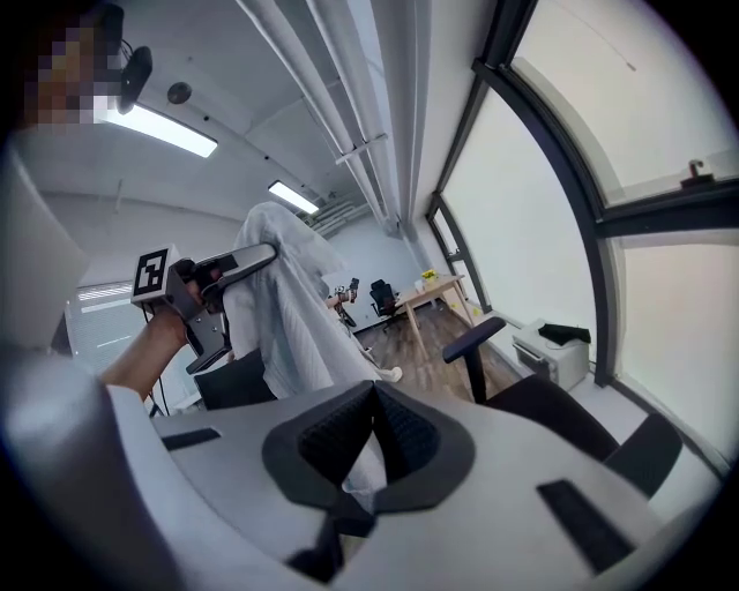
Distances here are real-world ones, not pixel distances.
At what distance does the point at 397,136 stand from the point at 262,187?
257.5cm

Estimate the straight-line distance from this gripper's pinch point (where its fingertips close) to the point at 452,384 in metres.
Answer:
1.53

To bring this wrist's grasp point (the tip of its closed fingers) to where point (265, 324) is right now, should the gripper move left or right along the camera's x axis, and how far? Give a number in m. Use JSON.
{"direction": "left", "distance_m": 0.141}

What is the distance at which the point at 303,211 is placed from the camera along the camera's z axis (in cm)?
350.5

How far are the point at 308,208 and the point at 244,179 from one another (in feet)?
3.91

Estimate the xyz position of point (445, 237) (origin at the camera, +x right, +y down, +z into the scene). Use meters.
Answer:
(1.155, -0.991, 2.630)

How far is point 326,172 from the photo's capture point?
2.72 metres

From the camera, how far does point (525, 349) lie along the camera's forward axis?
31.87 inches

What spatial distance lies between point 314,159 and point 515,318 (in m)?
3.50

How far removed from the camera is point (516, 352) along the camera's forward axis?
0.94 metres

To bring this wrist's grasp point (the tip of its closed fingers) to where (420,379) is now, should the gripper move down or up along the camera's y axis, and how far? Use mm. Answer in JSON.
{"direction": "down", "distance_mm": 751}

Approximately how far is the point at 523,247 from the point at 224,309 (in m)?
1.50

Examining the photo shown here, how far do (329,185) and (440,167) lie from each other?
101.27 inches

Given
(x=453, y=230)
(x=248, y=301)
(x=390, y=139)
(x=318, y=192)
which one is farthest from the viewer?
(x=318, y=192)

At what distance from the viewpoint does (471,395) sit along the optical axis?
1.08 metres

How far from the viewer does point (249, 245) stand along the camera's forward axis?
0.676ft

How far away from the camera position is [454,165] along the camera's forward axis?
127.2 cm

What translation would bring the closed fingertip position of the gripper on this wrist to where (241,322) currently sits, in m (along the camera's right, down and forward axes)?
(-0.165, -0.021, 0.088)

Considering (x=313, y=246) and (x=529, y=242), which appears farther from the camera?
(x=529, y=242)

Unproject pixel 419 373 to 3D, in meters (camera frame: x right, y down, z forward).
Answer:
(0.476, 0.787, 1.701)

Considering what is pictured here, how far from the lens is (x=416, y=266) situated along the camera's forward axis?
382.1 centimetres

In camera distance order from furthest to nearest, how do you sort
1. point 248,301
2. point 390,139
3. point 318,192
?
point 318,192 > point 390,139 > point 248,301

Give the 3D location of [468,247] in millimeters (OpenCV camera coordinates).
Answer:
(1142, -613, 1919)

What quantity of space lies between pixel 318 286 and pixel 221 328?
136mm

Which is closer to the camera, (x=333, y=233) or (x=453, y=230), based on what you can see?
(x=453, y=230)

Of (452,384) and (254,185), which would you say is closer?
(452,384)

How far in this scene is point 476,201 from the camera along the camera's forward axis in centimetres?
128.4
